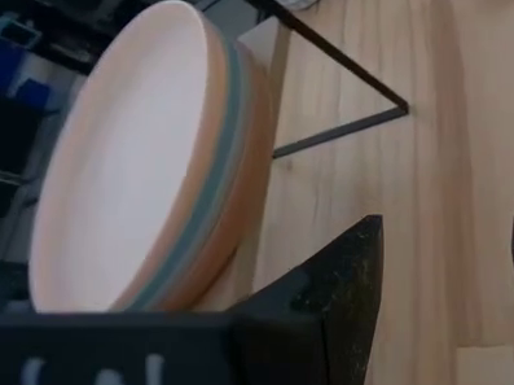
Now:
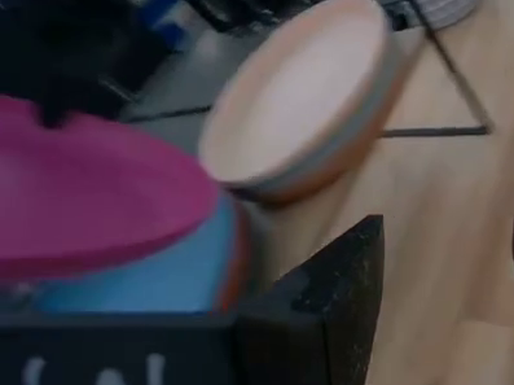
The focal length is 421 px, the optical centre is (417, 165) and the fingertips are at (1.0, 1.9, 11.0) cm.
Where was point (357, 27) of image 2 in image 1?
[186, 38]
